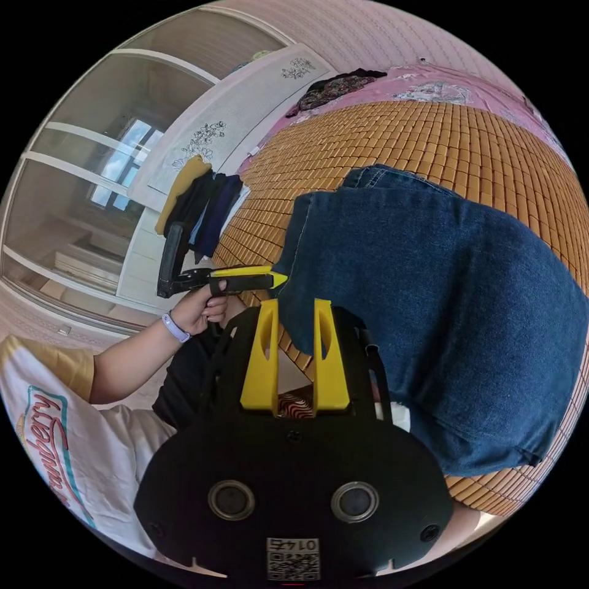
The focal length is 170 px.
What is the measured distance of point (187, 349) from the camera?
311 mm

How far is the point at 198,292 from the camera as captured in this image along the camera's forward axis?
24.4cm

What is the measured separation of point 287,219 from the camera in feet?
1.158

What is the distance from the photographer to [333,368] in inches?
2.79

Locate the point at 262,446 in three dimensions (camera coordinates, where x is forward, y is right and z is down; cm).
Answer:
(4.1, -1.0, 4.4)

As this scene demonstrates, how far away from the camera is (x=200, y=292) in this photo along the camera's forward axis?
0.243 meters

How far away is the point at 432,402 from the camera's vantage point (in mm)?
110

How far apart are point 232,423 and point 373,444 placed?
0.046 meters

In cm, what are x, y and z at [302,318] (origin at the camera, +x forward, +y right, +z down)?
(23.1, 0.8, 2.4)

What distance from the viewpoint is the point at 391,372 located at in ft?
0.481

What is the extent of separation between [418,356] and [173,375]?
396mm

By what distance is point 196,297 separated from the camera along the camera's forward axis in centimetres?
24.4

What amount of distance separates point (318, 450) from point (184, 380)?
330 millimetres

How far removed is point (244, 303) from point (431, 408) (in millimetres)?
355

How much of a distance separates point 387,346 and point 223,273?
23.8cm

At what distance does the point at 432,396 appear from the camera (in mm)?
112

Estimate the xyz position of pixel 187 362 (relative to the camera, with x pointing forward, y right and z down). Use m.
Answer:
(0.291, -0.219, 0.122)
